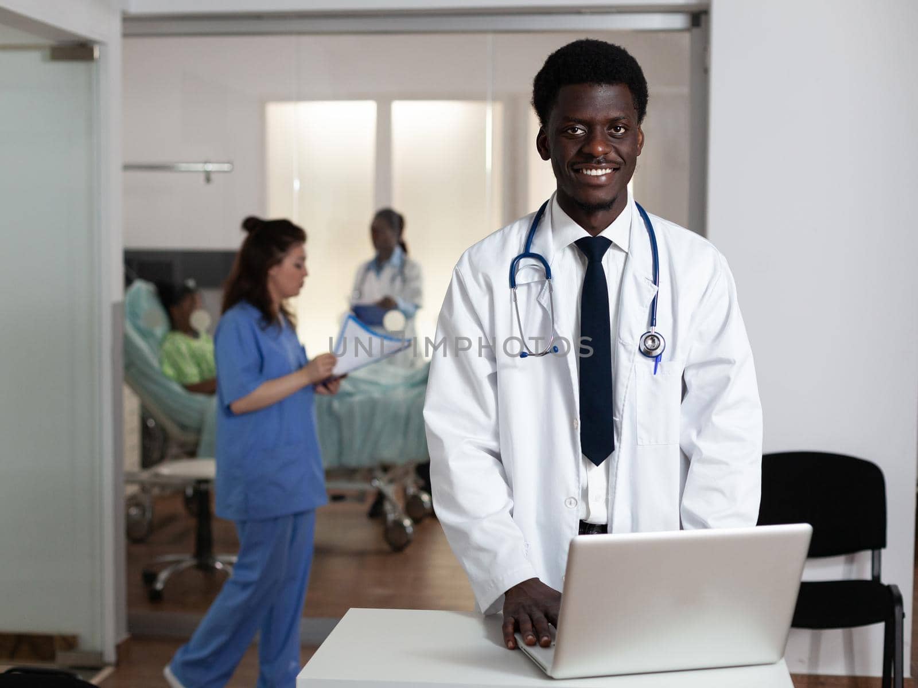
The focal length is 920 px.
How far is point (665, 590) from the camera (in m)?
1.068
